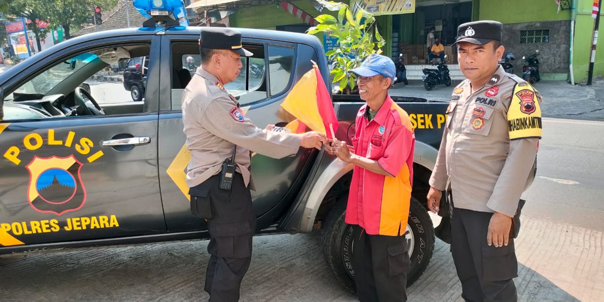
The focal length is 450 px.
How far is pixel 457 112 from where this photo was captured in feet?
7.71

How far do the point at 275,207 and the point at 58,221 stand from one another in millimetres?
1288

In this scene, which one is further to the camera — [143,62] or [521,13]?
[521,13]

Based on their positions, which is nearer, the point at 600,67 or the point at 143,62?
the point at 143,62

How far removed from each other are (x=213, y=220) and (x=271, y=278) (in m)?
1.04

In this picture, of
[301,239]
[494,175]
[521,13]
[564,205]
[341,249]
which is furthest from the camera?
[521,13]

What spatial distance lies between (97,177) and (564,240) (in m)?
3.68

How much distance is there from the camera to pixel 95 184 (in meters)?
2.63

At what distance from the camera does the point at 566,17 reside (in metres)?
14.0

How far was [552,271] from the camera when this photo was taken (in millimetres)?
3271

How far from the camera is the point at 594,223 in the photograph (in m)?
4.21

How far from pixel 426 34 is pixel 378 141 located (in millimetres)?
17062

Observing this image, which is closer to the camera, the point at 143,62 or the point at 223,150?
the point at 223,150

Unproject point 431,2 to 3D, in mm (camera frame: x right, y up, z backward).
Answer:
(4779, 5475, -16609)

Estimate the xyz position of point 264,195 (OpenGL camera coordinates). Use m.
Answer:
(-0.24, -0.28, -2.85)

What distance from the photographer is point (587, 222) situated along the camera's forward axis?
425 cm

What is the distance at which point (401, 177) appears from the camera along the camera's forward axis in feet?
8.07

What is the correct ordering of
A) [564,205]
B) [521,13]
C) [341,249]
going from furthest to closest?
[521,13]
[564,205]
[341,249]

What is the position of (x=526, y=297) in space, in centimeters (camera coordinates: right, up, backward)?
(146, -95, -292)

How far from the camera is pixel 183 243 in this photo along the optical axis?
152 inches

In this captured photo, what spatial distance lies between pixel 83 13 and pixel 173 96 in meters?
33.3

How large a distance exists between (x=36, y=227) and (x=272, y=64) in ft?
5.65

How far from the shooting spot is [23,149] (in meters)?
2.56
